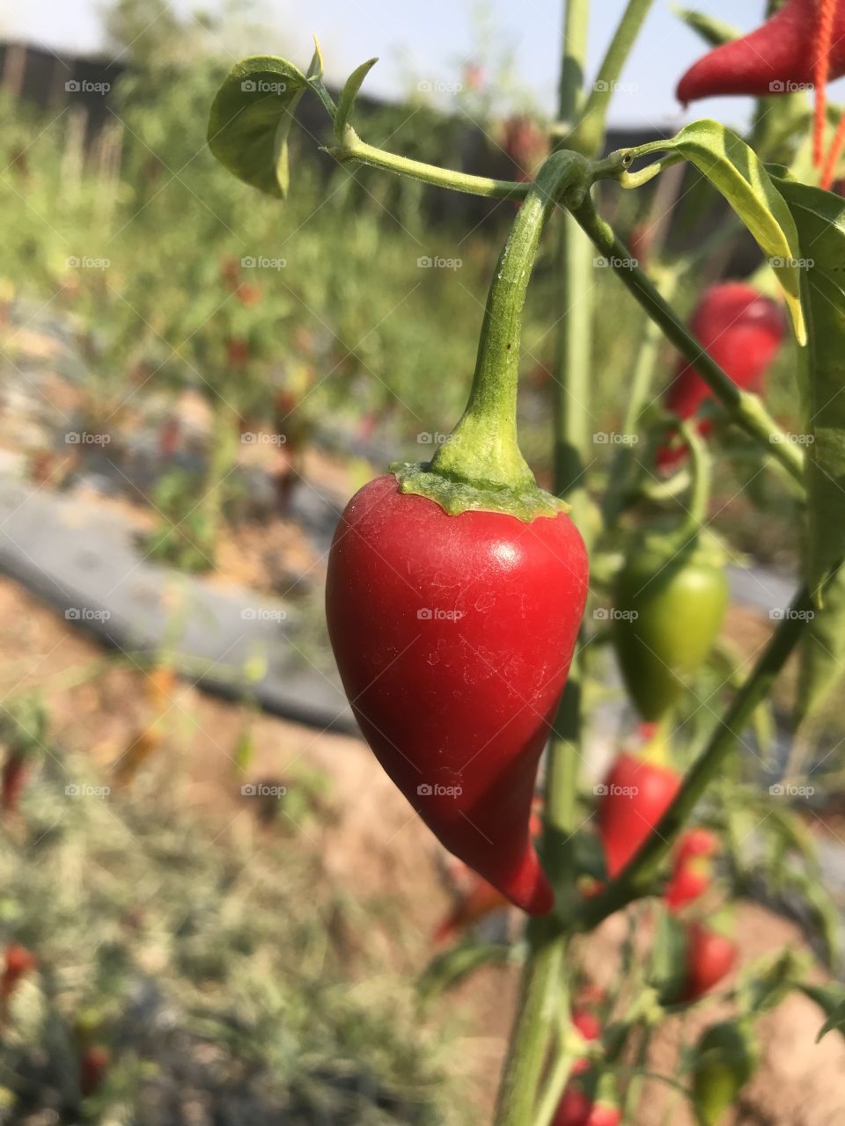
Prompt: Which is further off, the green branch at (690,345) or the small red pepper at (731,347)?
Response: small red pepper

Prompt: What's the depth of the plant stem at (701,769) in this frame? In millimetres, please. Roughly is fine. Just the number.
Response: 229

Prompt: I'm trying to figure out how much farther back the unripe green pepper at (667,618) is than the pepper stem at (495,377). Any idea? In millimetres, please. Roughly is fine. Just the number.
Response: 75

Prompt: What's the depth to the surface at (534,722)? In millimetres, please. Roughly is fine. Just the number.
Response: 184

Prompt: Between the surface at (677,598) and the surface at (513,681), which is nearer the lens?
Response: surface at (513,681)

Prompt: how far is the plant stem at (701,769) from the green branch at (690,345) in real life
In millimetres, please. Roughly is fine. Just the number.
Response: 68

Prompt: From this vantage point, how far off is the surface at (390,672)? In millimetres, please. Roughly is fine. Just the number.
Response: 178

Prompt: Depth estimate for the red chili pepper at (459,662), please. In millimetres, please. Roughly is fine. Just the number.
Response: 177

